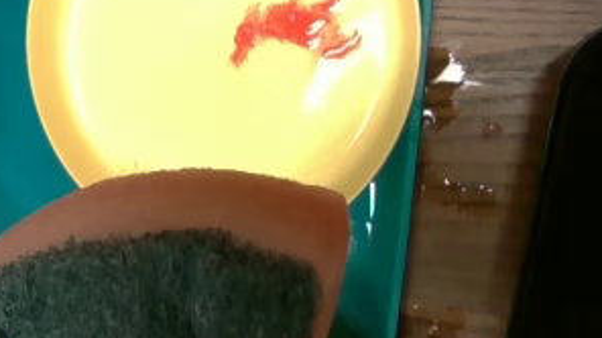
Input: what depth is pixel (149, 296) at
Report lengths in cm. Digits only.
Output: 8.4
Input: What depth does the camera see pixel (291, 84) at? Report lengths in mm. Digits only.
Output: 312
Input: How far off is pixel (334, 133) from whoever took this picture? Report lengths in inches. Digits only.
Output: 12.1
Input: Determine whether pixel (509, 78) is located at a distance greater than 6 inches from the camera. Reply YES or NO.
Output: YES
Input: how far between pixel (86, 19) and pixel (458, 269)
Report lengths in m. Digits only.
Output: 0.214
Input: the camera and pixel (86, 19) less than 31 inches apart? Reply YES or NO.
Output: YES
